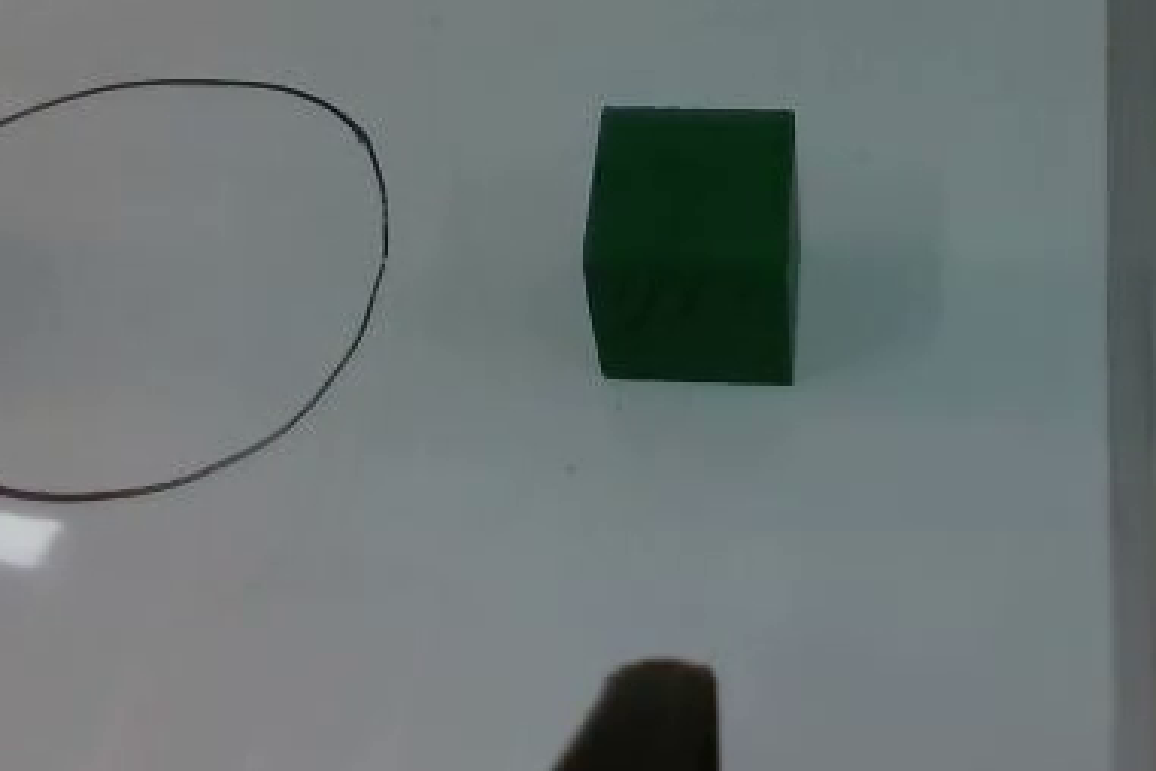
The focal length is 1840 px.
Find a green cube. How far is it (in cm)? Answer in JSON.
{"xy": [696, 244], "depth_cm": 43.0}
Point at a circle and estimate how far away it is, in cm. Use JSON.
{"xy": [122, 286], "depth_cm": 49.7}
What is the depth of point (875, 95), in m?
0.53
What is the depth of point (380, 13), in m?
0.56
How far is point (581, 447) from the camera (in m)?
0.46
